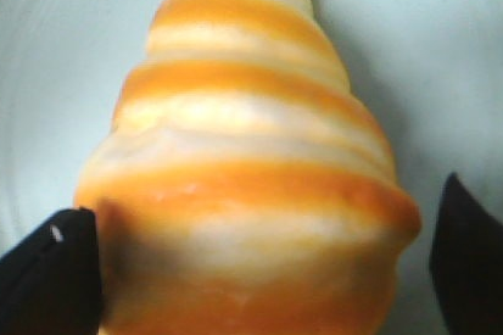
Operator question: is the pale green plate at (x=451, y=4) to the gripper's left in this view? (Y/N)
N

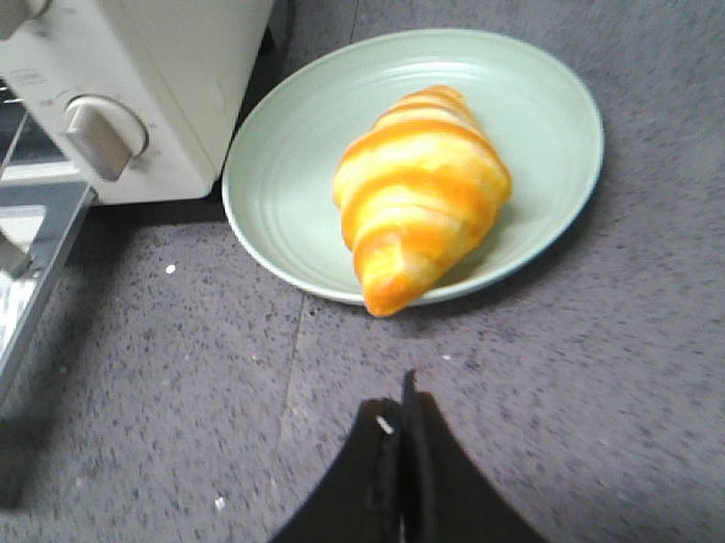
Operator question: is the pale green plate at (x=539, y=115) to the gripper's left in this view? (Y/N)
N

